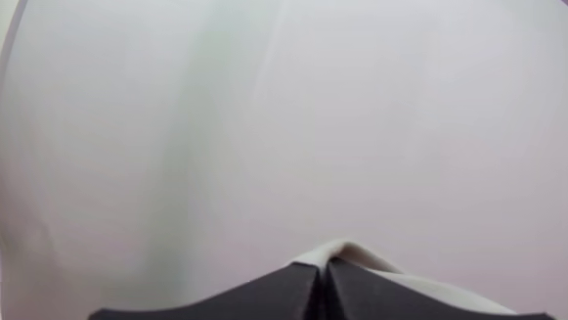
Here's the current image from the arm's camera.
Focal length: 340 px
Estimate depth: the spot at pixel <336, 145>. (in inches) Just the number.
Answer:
25.5
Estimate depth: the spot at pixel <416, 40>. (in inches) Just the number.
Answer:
24.8
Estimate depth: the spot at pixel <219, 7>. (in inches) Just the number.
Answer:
24.1
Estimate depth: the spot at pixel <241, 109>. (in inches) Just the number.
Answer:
25.0
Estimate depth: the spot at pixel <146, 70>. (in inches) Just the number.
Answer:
24.3
